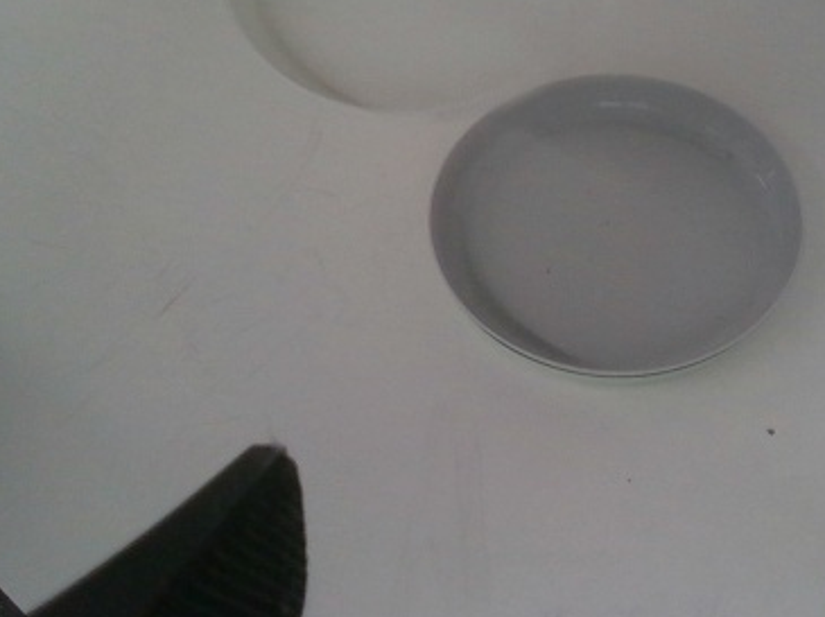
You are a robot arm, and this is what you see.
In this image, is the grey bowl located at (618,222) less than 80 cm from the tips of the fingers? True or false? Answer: True
